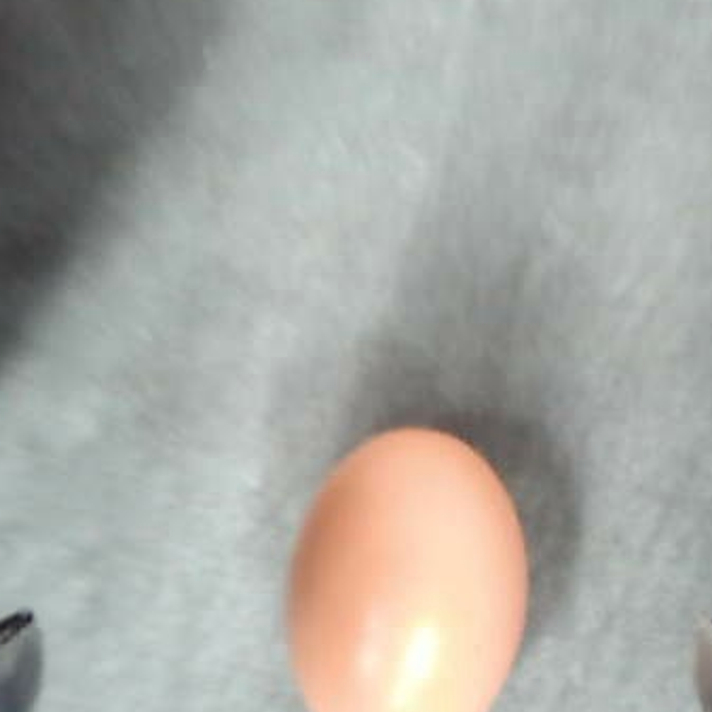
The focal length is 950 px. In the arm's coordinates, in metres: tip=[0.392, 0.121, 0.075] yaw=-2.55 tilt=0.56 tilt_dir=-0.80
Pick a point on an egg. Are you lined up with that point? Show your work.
Egg: pixel (406, 586)
Where the gripper would land: (402, 638)
Gap right in the image ≈ 0.001 m
Gap up in the image ≈ 0.009 m
Image right, in the arm's axes = (cos(yaw), sin(yaw)) = (cos(-2.55), sin(-2.55)) = (-0.830, -0.558)
Image up, in the arm's axes = (-sin(yaw), cos(yaw)) = (0.558, -0.830)
Move = gap right × image right + gap up × image up = 0.001 × (-0.830, -0.558) + 0.009 × (0.558, -0.830) = (0.004, -0.008) m
Target = tip + move = (0.392, 0.121) + (0.004, -0.008) = (0.396, 0.113) m
Distance to move = √(0.004² + (-0.008)²) = 0.009 m
Lined up (within 0.02 m)? 0.009 < 0.02, so yes
